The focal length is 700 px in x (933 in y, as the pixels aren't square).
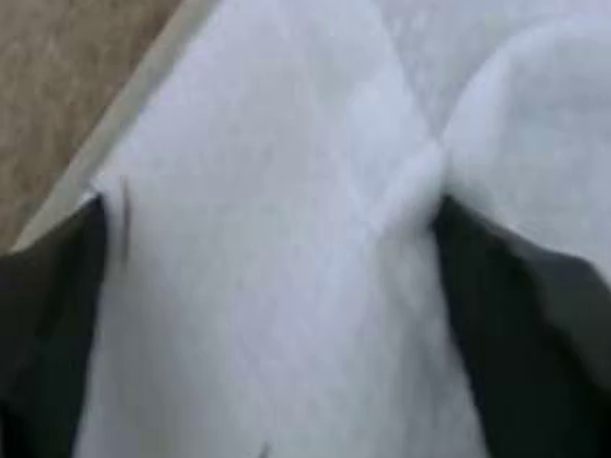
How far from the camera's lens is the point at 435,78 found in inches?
5.43

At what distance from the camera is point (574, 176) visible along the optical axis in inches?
5.47

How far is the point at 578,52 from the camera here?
138 millimetres

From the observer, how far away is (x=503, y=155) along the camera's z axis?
0.138m

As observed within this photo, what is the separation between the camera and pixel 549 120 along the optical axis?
14.0 centimetres
